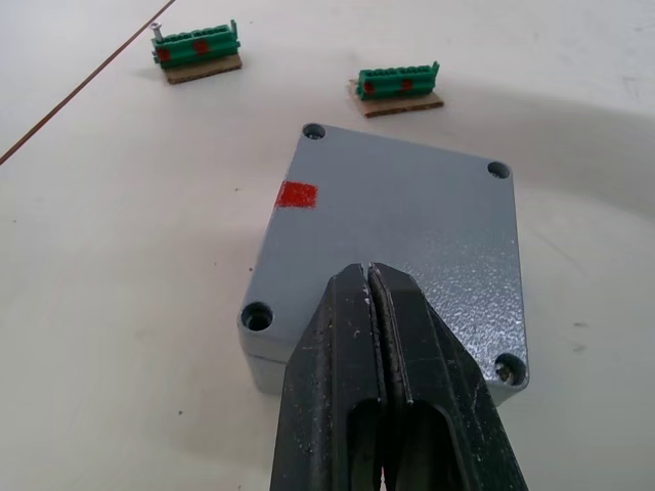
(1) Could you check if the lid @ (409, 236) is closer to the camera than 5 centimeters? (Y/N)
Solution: N
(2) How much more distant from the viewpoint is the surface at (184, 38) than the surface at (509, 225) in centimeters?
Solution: 10.6 centimeters
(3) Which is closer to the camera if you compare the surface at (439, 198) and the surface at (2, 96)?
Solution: the surface at (439, 198)
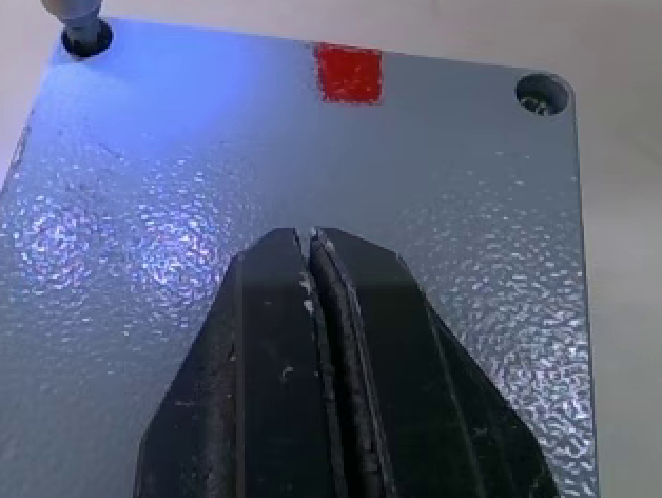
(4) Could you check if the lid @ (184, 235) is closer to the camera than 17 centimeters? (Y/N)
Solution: Y
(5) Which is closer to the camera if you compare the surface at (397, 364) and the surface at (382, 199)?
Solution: the surface at (397, 364)
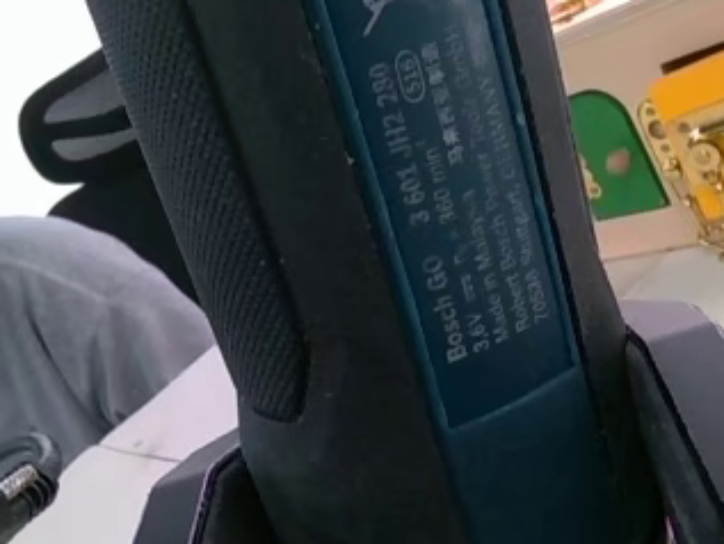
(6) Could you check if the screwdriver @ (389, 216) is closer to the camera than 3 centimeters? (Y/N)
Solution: N
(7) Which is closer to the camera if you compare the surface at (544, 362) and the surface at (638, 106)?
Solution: the surface at (544, 362)
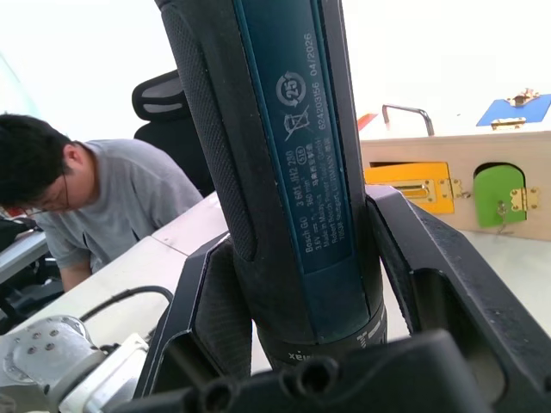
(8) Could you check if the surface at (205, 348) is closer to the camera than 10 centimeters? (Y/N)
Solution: Y
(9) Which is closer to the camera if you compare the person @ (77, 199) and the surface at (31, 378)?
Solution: the surface at (31, 378)
